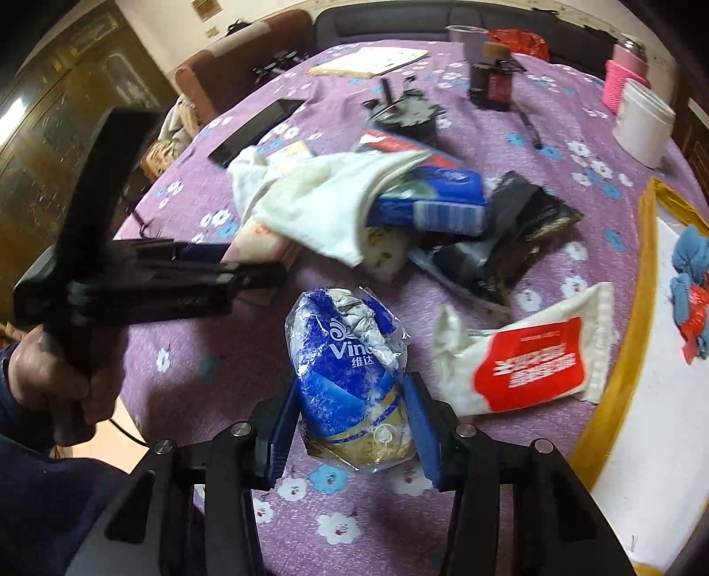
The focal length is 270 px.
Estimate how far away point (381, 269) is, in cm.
16.7
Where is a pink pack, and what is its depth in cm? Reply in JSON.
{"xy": [262, 242], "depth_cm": 19.3}
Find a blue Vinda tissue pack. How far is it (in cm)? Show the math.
Position in the image: (346, 368)
Endpoints: (297, 382), (404, 375)
Span in the image = sqrt((404 - 297)^2 + (382 - 375)^2) = 107 px
Physical span: about 4.5 cm
Depth = focal length * physical span / span in the image = 270 * 4.5 / 107 = 11.4 cm
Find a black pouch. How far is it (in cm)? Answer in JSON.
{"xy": [510, 239], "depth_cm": 13.8}
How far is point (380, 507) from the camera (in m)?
0.125
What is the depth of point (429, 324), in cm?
16.5
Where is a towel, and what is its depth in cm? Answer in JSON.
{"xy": [328, 200], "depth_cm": 14.9}
